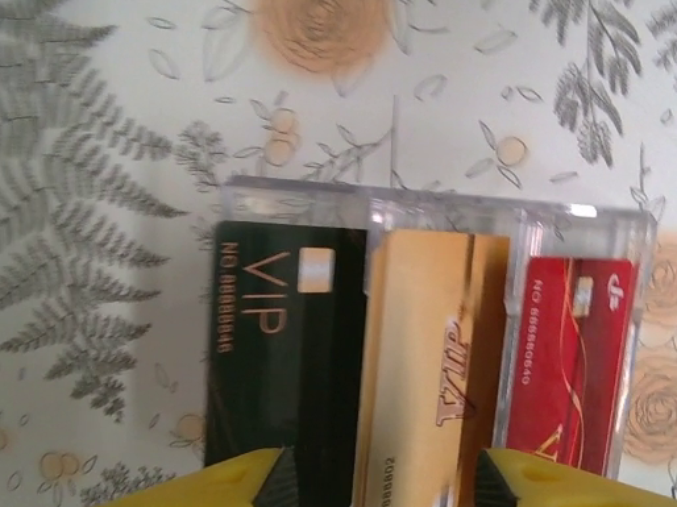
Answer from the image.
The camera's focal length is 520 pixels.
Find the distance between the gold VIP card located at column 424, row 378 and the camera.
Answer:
The camera is 12.9 cm from the gold VIP card located at column 424, row 378.
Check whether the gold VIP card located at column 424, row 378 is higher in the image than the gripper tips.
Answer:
Yes.
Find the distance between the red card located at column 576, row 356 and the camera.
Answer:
The camera is 14.5 cm from the red card located at column 576, row 356.
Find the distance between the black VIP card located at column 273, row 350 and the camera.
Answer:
The camera is 12.1 cm from the black VIP card located at column 273, row 350.
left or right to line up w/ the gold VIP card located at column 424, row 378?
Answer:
That's right.
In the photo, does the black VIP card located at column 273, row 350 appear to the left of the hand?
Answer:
yes
